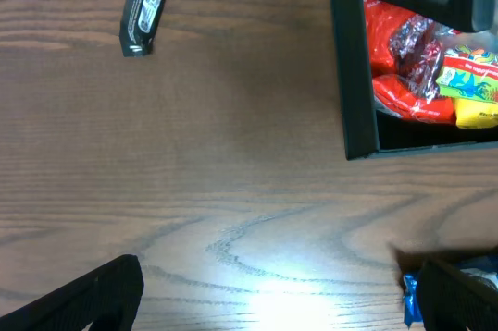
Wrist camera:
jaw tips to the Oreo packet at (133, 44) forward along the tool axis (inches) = 9.3
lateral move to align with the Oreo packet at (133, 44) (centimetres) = left: 13.6
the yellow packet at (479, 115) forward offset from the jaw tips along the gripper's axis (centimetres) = 17.9
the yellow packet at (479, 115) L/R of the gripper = right
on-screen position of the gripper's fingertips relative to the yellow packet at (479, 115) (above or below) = below
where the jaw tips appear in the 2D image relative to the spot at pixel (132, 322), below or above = above
